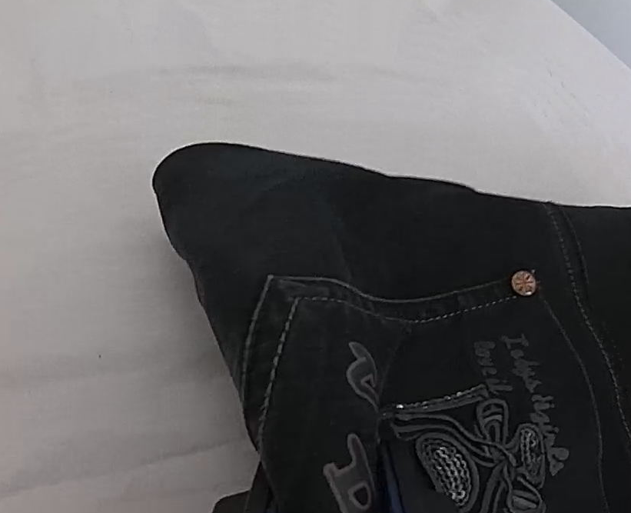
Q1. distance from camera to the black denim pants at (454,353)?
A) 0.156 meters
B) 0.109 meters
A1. A)

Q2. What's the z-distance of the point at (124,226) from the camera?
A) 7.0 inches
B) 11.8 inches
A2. A)

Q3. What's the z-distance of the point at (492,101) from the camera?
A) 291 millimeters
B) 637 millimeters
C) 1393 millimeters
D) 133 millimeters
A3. A)

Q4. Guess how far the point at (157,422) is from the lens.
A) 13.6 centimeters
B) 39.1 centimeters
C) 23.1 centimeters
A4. A)

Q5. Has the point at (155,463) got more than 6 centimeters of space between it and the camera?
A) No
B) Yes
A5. B)

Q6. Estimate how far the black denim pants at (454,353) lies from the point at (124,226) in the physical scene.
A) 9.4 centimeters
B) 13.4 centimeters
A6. B)

